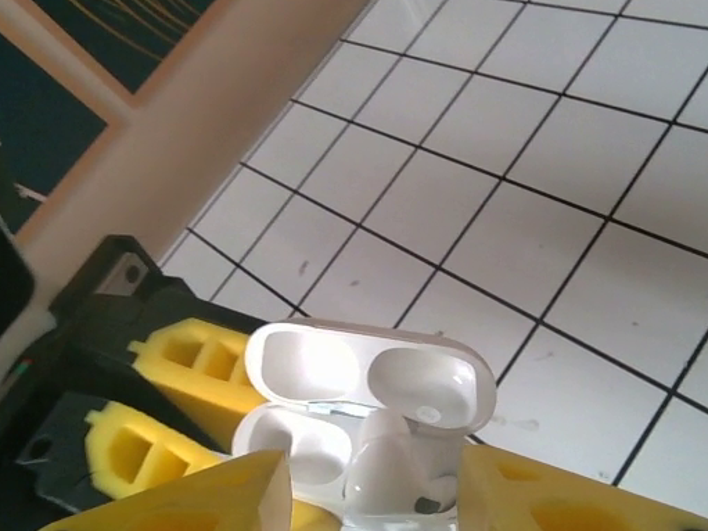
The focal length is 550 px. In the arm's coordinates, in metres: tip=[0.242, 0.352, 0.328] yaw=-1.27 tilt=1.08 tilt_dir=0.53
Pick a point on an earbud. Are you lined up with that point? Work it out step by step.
Earbud: at (396, 483)
Spot straight below the gripper: (423, 500)
Gap right in the image ≈ -0.005 m
Gap up in the image ≈ 0.003 m
Image right, in the arm's axes = (cos(yaw), sin(yaw)) = (cos(-1.27), sin(-1.27)) = (0.296, -0.955)
Image up, in the arm's axes = (-sin(yaw), cos(yaw)) = (0.955, 0.296)
Move = gap right × image right + gap up × image up = -0.005 × (0.296, -0.955) + 0.003 × (0.955, 0.296) = (0.001, 0.006) m
Target = tip + move = (0.242, 0.352) + (0.001, 0.006) = (0.243, 0.358) m
Distance to move = √(0.001² + 0.006²) = 0.006 m
Lined up (within 0.02 m)? 0.006 < 0.02, so yes
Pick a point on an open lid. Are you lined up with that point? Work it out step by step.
Open lid: at (369, 379)
Spot straight below the gripper: (423, 500)
Gap right in the image ≈ -0.010 m
Gap up in the image ≈ 0.026 m
Image right, in the arm's axes = (cos(yaw), sin(yaw)) = (cos(-1.27), sin(-1.27)) = (0.296, -0.955)
Image up, in the arm's axes = (-sin(yaw), cos(yaw)) = (0.955, 0.296)
Move = gap right × image right + gap up × image up = -0.010 × (0.296, -0.955) + 0.026 × (0.955, 0.296) = (0.022, 0.017) m
Target = tip + move = (0.242, 0.352) + (0.022, 0.017) = (0.264, 0.369) m
Distance to move = √(0.022² + 0.017²) = 0.028 m
Lined up (within 0.02 m)? 0.028 ≥ 0.02, so no
